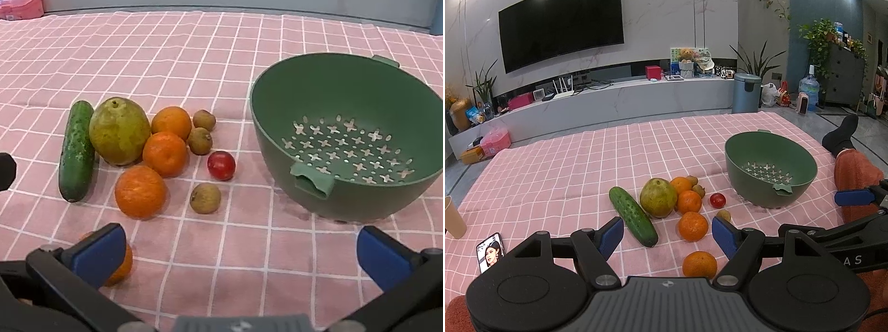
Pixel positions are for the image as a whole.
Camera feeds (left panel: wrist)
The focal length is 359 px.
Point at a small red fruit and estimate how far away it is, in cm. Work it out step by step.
Position in the image: (220, 165)
Edges: (221, 150), (221, 181)
Size in pixels = 181 - 150 = 31 px
Physical size ≈ 3.0 cm
Distance from the camera = focal length · physical size / size in pixels = 359 · 3.0 / 31 = 34.7 cm
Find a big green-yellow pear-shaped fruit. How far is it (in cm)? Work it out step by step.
Position in the image: (120, 131)
Edges: (106, 162), (131, 100)
Size in pixels = √((131 - 106)² + (162 - 100)²) = 67 px
Physical size ≈ 6.6 cm
Distance from the camera = focal length · physical size / size in pixels = 359 · 6.6 / 67 = 35.4 cm
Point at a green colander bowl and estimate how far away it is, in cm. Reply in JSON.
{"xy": [344, 203], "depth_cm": 25.8}
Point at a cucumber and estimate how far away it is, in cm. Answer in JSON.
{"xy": [77, 150], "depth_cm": 33.2}
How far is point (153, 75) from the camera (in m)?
0.501
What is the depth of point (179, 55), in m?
0.548
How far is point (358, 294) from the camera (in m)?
0.258
